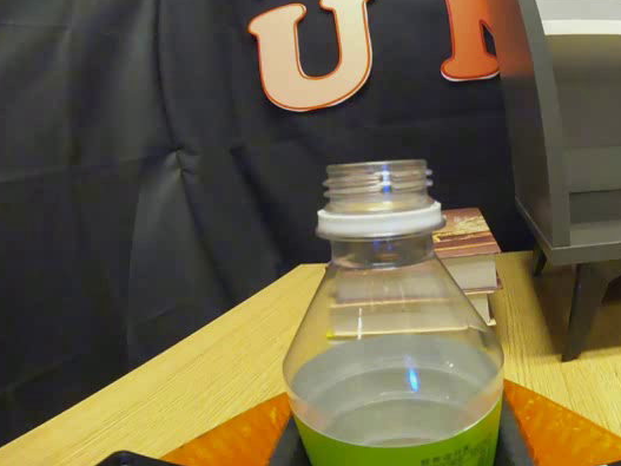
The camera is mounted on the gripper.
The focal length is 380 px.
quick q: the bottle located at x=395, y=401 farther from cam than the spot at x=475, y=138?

no

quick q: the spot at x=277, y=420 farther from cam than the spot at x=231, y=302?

no

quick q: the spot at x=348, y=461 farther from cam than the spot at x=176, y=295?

no

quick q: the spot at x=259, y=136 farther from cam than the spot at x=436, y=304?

yes

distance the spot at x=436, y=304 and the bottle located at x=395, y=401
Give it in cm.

3.1

